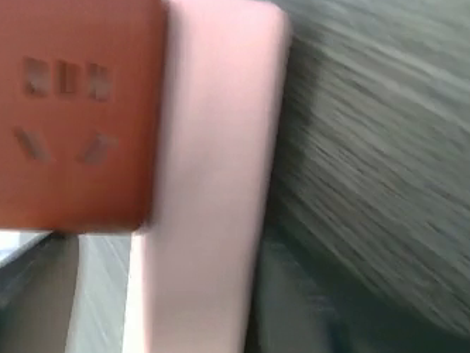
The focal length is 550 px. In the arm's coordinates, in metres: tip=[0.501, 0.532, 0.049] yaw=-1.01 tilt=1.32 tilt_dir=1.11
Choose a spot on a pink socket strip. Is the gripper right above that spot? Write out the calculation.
Pink socket strip: pixel (195, 252)
Going straight down, the gripper lands at: (166, 236)
Offset right in the picture: about 0.019 m
Offset up in the picture: about -0.003 m
Picture right, in the arm's axes = (cos(yaw), sin(yaw)) = (cos(-1.01), sin(-1.01)) = (0.532, -0.847)
Picture up, in the arm's axes = (-sin(yaw), cos(yaw)) = (0.847, 0.532)
Move = offset right * picture right + offset up * picture up = 0.019 * (0.532, -0.847) + (-0.003) * (0.847, 0.532) = (0.008, -0.018) m
Goal = tip + move = (0.501, 0.532) + (0.008, -0.018) = (0.509, 0.514) m
Distance to move = sqrt(0.008^2 + (-0.018)^2) = 0.01970 m
Lined up (within 0.02 m)? 0.01970 < 0.02, so yes
